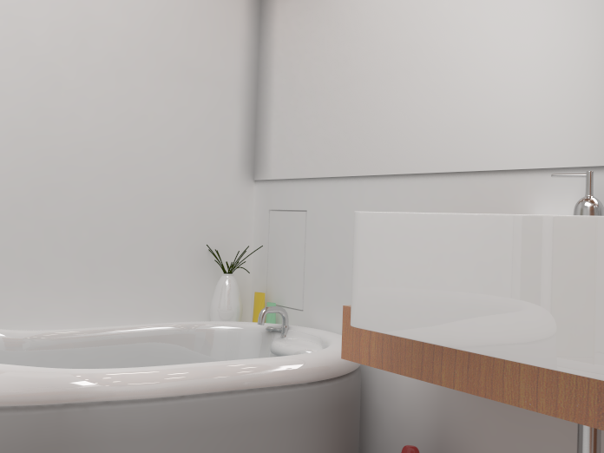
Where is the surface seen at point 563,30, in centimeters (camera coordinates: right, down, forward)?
(60, -45, 170)

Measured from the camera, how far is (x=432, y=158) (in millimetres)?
2056

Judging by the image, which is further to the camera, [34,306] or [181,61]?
[181,61]

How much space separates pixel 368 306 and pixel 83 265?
136 cm

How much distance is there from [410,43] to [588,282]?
4.15 feet

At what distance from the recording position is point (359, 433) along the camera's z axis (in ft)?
7.56

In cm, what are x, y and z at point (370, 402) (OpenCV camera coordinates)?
(20, 51, 227)

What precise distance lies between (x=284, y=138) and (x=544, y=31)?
44.4 inches

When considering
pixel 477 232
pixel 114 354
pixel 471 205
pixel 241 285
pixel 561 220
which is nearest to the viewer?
pixel 561 220

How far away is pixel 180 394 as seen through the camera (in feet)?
5.65

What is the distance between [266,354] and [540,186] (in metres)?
1.06

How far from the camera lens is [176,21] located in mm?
2654

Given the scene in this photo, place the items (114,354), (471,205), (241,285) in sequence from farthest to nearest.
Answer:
1. (241,285)
2. (114,354)
3. (471,205)

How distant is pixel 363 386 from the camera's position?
2.30 m

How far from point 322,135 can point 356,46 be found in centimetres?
31

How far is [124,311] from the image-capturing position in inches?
102

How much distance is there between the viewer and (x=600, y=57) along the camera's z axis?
162cm

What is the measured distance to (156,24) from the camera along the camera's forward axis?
262cm

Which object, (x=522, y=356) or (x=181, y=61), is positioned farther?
(x=181, y=61)

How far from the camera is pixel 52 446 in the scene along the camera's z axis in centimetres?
155

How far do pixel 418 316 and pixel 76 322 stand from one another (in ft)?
4.96

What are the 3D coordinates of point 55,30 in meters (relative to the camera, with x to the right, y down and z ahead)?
(-0.77, -0.61, 2.43)
